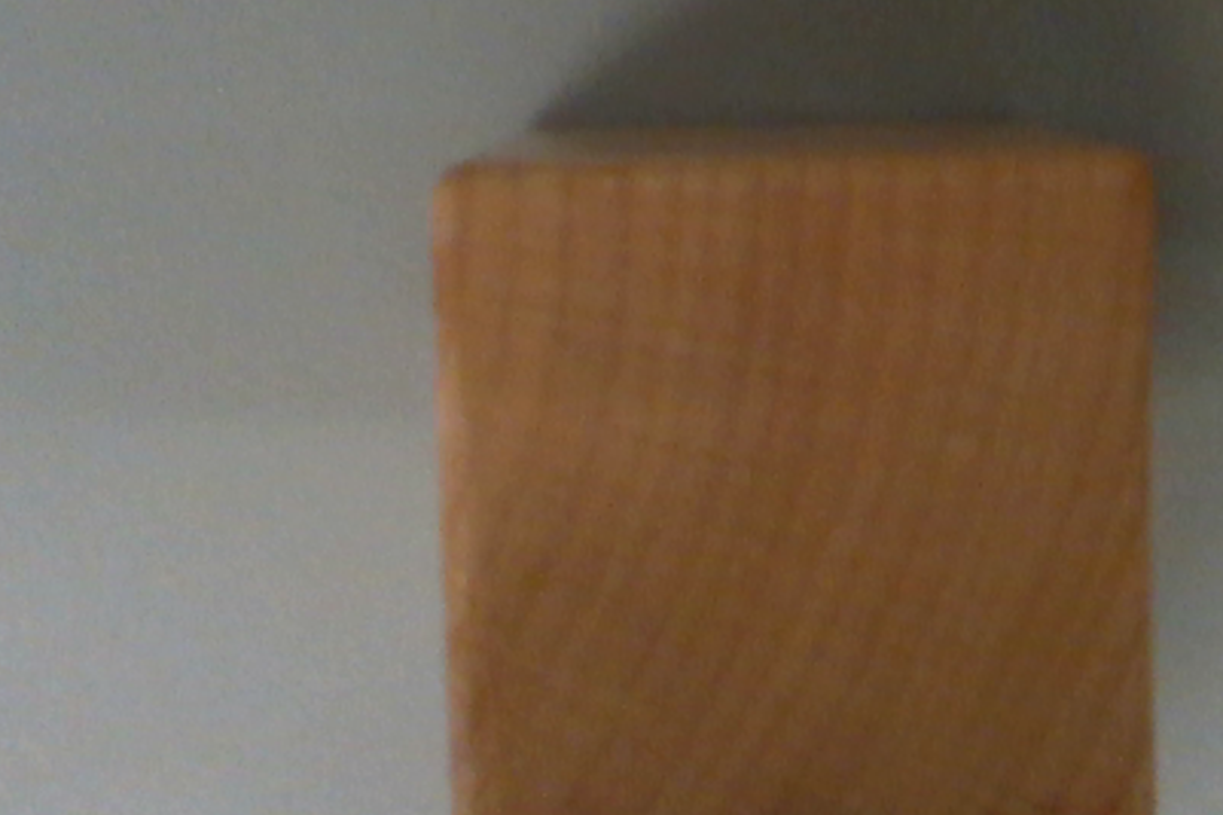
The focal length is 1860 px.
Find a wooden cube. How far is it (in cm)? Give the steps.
Location: (797, 392)
Edge pixels: (448, 501), (1146, 490)
Span in the image = sqrt((1146 - 448)^2 + (501 - 490)^2) = 698 px
Real span ≈ 4.3 cm
Distance = focal length * real span / span in the image = 1860 * 4.3 / 698 = 11.5 cm
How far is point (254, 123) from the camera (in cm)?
15.3
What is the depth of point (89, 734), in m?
0.158
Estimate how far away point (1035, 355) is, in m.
0.113
